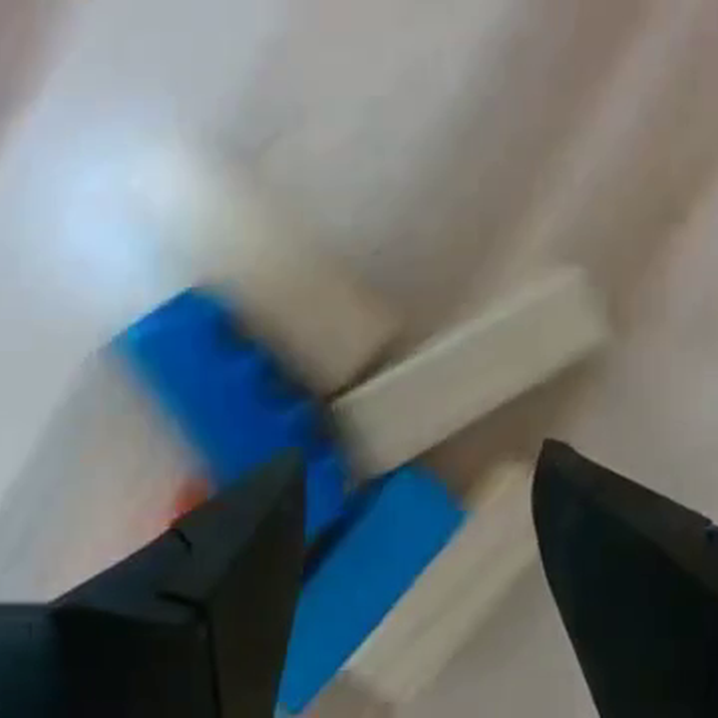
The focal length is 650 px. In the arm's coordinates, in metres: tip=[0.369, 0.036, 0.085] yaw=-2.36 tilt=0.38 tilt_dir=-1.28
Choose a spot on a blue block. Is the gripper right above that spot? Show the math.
Blue block: at (405, 515)
Where the gripper would land: (351, 432)
Error right in the picture: about 0.016 m
Error up in the picture: about -0.024 m
Picture right, in the arm's axes = (cos(yaw), sin(yaw)) = (cos(-2.36), sin(-2.36)) = (-0.710, -0.704)
Picture up, in the arm's axes = (-sin(yaw), cos(yaw)) = (0.704, -0.710)
Move = error right * picture right + error up * picture up = 0.016 * (-0.710, -0.704) + (-0.024) * (0.704, -0.710) = (-0.028, 0.006) m
New position = tip + move = (0.369, 0.036) + (-0.028, 0.006) = (0.341, 0.042) m
Length of the move = sqrt((-0.028)^2 + 0.006^2) = 0.029 m
Lined up (within 0.02 m)? 0.029 >= 0.02, so no
